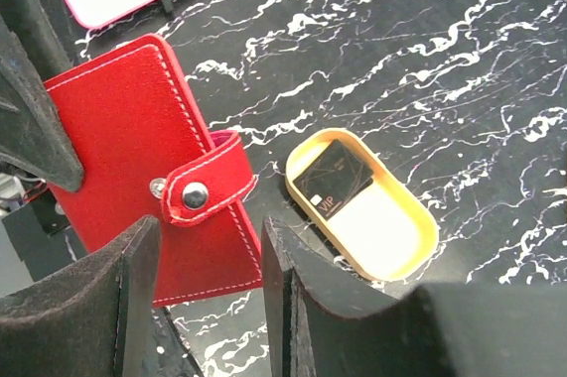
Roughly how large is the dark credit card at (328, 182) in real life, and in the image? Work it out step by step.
Real size ≈ 8.1 cm
Opposite edges: (309, 200), (358, 157)
Size in the image = √((358 - 309)² + (200 - 157)²) = 65 px
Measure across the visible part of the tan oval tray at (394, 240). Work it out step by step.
Real size ≈ 11.1 cm
Opposite edges: (326, 236), (393, 174)
Size in the image = √((393 - 326)² + (236 - 174)²) = 91 px
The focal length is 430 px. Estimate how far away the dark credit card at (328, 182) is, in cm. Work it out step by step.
Depth = focal length × real size / size in the image = 430 × 8.1 / 65 = 53.6 cm
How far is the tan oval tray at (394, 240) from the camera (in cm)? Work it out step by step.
Depth = focal length × real size / size in the image = 430 × 11.1 / 91 = 52.5 cm
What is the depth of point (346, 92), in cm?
58.5
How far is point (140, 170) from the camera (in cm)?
16.0
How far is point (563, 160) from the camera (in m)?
0.541
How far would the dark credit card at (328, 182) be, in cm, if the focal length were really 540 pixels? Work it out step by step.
Depth = focal length × real size / size in the image = 540 × 8.1 / 65 = 67.3 cm
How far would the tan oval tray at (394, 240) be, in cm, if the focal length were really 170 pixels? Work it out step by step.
Depth = focal length × real size / size in the image = 170 × 11.1 / 91 = 20.7 cm
